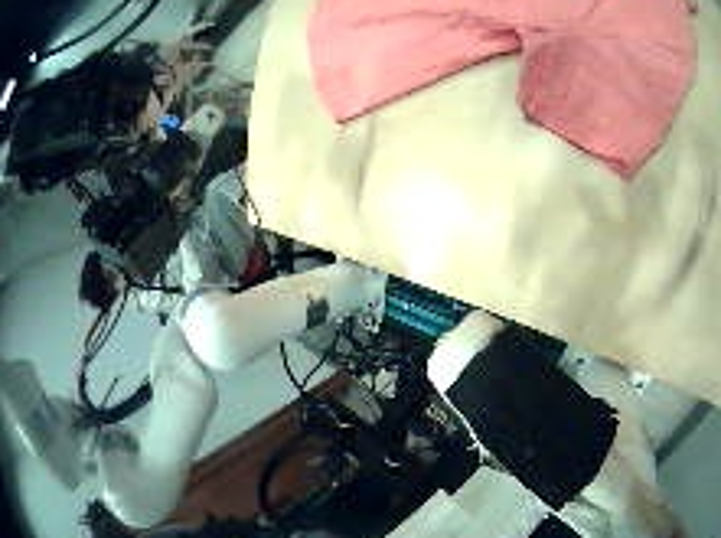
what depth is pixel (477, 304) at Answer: 30.0 centimetres
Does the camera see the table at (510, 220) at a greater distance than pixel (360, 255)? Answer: no
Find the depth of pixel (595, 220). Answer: 18.3 centimetres
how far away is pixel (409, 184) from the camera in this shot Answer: 33.6 centimetres
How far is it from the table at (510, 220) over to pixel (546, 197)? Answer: 4.9 centimetres
